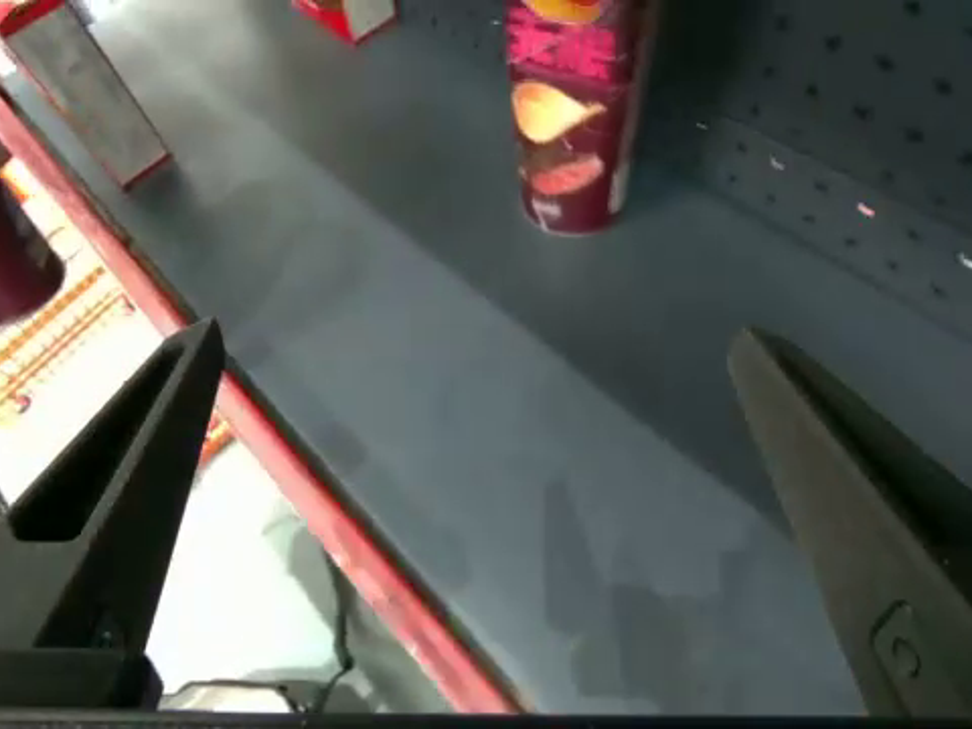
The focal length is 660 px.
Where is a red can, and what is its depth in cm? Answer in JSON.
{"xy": [580, 39], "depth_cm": 30.9}
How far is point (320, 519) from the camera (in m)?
0.364
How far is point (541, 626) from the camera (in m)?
0.311
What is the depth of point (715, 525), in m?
0.321
